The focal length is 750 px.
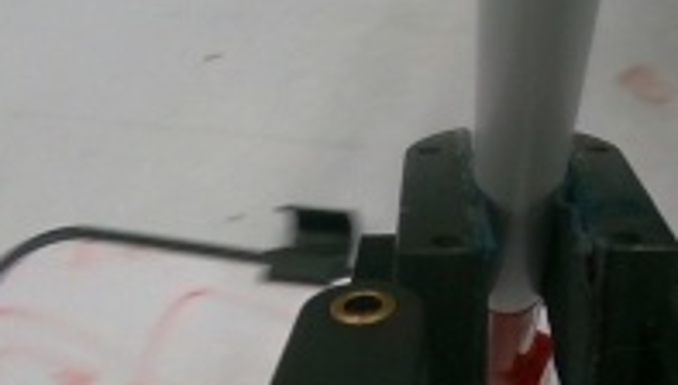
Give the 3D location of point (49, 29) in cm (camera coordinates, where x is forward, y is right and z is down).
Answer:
(25.0, -8.6, -4.9)

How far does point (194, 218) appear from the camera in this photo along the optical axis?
0.617 ft

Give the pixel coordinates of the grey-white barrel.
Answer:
(538, 22)

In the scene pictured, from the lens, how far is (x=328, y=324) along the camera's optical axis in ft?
0.237

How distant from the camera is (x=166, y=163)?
202mm

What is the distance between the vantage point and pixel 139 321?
0.169m

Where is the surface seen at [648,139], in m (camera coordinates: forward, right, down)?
(0.170, 0.074, -0.013)

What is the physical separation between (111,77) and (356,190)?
8.8cm

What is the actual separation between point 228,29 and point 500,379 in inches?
6.00

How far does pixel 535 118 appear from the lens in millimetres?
80

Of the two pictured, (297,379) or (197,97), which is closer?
(297,379)

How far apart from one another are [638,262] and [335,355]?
0.033 m

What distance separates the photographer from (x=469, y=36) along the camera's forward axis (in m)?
0.205

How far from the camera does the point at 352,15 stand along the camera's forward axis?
221 millimetres

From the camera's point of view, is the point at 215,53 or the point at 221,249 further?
the point at 215,53

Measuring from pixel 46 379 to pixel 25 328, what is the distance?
0.015 m

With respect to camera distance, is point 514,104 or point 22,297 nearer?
point 514,104

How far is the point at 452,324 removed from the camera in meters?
0.078
